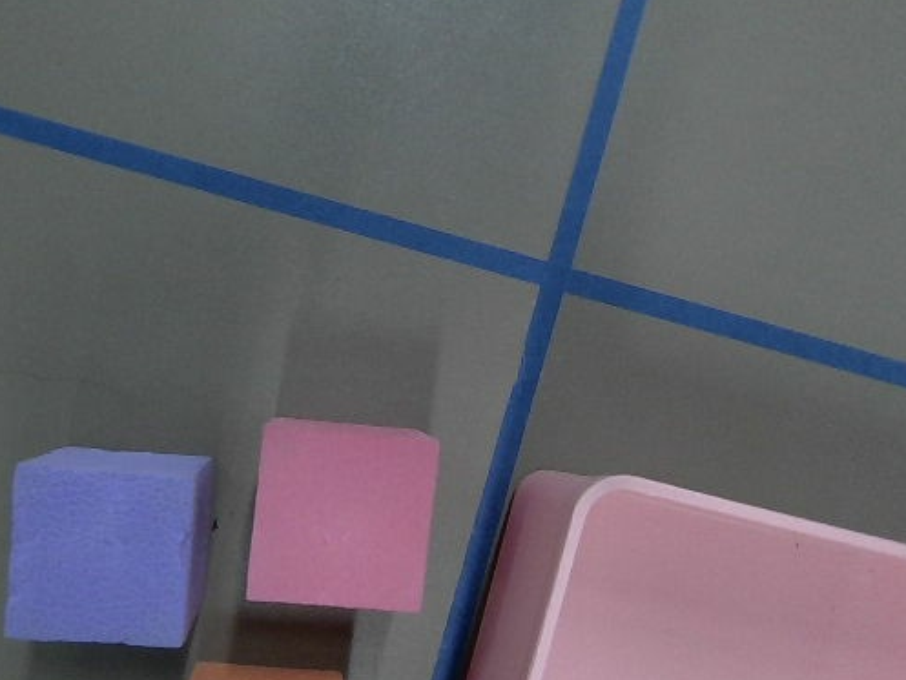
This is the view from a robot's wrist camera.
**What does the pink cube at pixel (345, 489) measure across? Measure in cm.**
5.9 centimeters

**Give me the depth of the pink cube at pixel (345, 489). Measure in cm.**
28.2 centimeters

